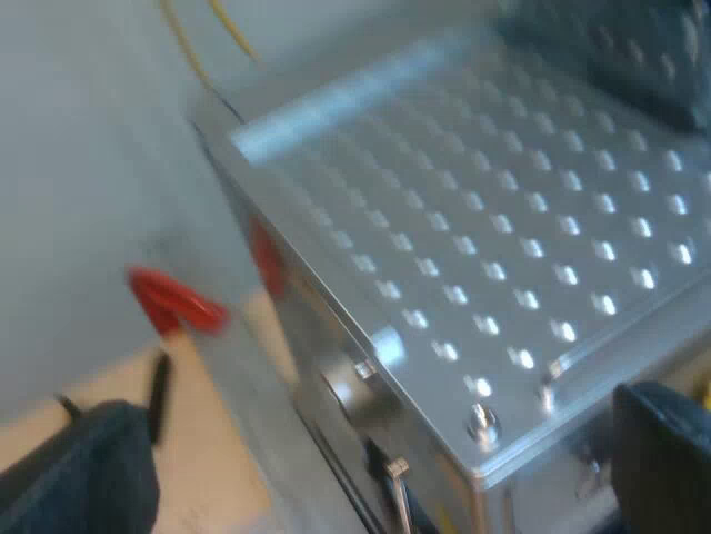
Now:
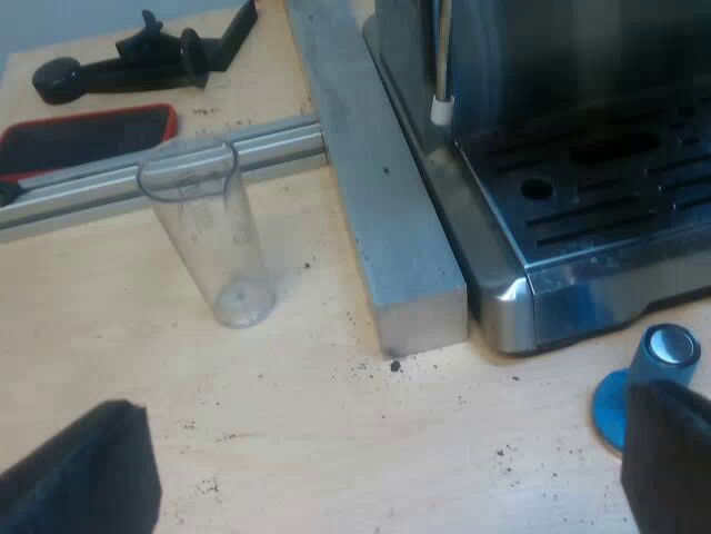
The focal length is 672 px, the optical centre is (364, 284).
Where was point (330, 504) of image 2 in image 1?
out of view
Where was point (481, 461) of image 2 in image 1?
out of view
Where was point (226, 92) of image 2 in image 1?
[164, 479]
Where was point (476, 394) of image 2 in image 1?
out of view
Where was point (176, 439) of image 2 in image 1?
out of view
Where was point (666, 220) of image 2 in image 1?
out of view
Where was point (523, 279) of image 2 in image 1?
out of view
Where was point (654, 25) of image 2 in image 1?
hidden
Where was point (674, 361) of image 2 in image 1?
out of view
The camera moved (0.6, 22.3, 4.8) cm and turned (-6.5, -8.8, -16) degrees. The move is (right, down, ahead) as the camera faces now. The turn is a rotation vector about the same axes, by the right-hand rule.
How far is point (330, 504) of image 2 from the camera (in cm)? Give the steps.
Match in image 1: out of view, so can't triangulate
Depth by eye: about 32.9 cm
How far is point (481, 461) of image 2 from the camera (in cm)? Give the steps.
Match in image 1: out of view, so can't triangulate
Depth by eye: about 33.6 cm
